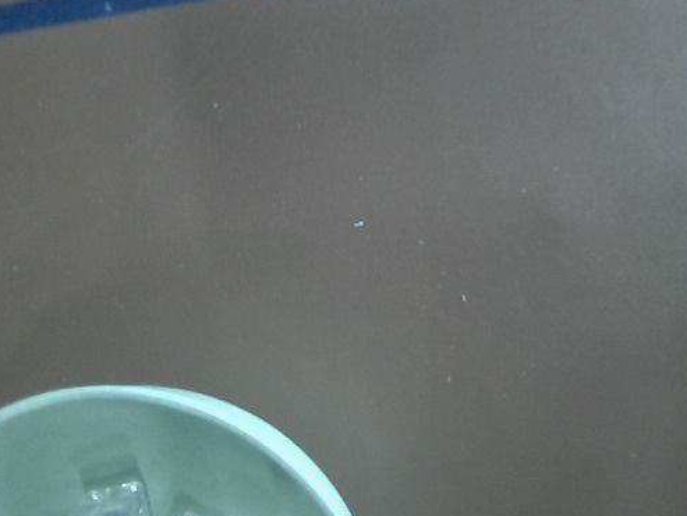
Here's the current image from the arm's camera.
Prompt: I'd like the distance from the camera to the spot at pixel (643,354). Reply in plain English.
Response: Roughly 19.7 cm from the viewpoint.

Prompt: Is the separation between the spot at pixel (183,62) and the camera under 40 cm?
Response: yes

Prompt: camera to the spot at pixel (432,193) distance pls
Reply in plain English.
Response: Around 20.2 cm.

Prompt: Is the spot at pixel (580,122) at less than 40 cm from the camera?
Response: yes

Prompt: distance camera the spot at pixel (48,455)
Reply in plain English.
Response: Around 20.1 cm.

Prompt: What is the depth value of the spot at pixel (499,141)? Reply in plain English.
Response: 20.0 cm or so.

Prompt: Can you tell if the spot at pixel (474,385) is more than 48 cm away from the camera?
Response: no

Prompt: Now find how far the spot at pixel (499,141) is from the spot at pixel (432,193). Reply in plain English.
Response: Roughly 2.6 cm.

